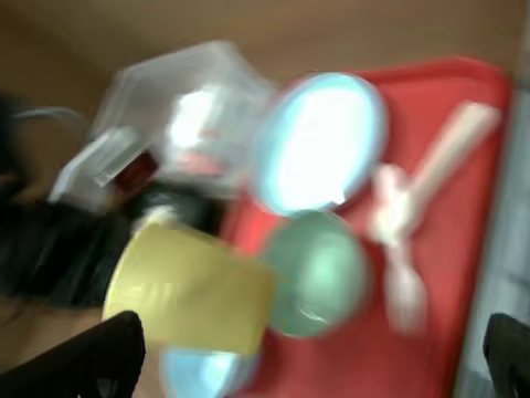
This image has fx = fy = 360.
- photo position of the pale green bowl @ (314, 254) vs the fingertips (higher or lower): Higher.
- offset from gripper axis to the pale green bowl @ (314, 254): Left by 0.2 centimeters; down by 13.9 centimeters.
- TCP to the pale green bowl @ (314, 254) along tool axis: 24.5 centimeters.
